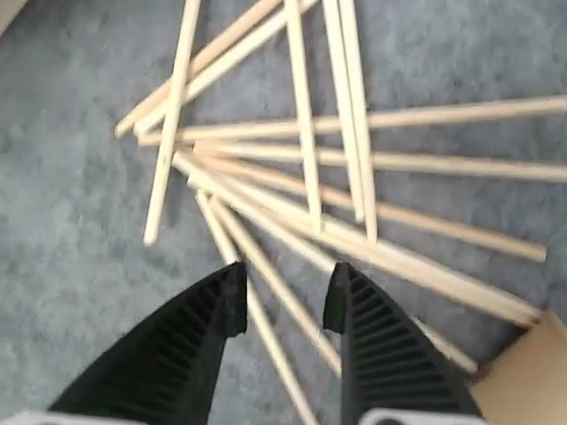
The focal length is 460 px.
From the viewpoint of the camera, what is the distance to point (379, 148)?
218 millimetres

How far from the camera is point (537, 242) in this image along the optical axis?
24.0 centimetres

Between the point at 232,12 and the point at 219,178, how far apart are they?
0.071 metres

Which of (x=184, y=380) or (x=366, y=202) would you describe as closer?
(x=184, y=380)

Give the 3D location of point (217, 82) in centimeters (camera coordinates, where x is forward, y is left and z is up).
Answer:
(20.1, 2.9, 5.7)

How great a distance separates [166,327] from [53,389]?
0.179 metres

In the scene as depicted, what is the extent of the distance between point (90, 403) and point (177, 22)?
159 millimetres

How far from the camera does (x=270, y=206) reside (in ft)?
0.709

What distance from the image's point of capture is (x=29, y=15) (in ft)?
0.610

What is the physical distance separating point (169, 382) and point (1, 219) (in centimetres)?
16.4

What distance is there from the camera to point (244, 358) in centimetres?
24.1

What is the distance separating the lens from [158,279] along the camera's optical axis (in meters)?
0.224

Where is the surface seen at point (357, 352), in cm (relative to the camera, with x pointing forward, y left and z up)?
(9.7, -1.5, -2.9)

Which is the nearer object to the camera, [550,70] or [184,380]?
[184,380]

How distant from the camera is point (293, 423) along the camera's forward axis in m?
0.256

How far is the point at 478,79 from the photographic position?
0.213 m

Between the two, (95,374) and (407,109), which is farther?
(407,109)

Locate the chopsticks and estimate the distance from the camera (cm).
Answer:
[302, 114], 20.5 cm
